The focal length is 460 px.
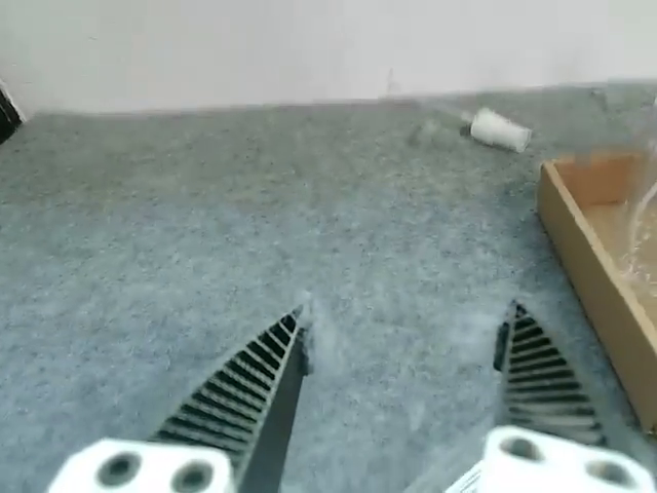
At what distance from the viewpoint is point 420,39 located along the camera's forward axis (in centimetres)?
40.7

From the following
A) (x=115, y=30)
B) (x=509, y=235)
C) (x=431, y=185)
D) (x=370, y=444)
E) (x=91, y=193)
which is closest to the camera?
(x=370, y=444)

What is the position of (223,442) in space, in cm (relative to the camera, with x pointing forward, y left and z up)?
(8.5, 1.9, -3.6)

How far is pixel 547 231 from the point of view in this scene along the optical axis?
28.7 cm

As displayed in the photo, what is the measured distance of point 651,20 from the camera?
36.5 cm

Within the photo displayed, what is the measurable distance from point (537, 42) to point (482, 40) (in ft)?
0.146

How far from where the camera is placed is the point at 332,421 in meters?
0.229

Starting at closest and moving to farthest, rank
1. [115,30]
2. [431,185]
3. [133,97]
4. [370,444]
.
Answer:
1. [370,444]
2. [431,185]
3. [115,30]
4. [133,97]

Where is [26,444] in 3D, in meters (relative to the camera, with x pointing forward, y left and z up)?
(0.246, 0.161, -0.105)

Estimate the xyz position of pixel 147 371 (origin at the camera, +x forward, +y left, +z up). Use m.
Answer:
(0.267, 0.104, -0.072)

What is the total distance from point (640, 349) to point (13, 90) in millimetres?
622

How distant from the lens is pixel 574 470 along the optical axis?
0.071 metres

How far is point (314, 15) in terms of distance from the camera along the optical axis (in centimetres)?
40.9

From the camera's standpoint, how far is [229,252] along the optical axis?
32.6cm

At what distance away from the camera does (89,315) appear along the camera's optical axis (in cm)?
30.4

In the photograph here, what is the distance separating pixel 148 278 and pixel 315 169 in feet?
0.504

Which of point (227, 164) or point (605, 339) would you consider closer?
point (605, 339)

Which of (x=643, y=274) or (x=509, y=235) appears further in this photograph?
(x=509, y=235)

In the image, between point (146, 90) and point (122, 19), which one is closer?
point (122, 19)

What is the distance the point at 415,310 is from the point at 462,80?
256 mm

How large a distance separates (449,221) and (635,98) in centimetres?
21.2

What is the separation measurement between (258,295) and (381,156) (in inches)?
6.33

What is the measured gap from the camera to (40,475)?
23.3 cm
